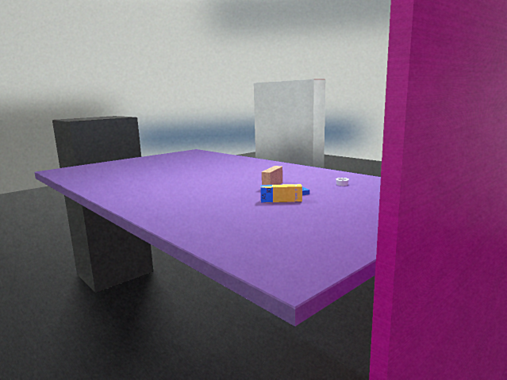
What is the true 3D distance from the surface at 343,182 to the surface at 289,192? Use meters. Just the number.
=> 0.24
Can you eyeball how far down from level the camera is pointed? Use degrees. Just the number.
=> 14
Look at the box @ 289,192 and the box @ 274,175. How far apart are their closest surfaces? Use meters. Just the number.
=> 0.10
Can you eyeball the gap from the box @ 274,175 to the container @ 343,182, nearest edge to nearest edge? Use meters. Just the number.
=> 0.16
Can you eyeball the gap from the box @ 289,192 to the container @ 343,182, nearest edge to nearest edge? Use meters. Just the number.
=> 0.19
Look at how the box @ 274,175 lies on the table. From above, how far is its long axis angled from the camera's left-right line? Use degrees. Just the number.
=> 64
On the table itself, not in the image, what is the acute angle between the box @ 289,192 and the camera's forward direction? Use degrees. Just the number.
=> 89
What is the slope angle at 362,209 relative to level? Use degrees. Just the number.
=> 0
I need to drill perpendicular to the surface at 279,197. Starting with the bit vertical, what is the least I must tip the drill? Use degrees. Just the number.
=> 90
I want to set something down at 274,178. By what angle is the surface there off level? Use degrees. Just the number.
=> 90
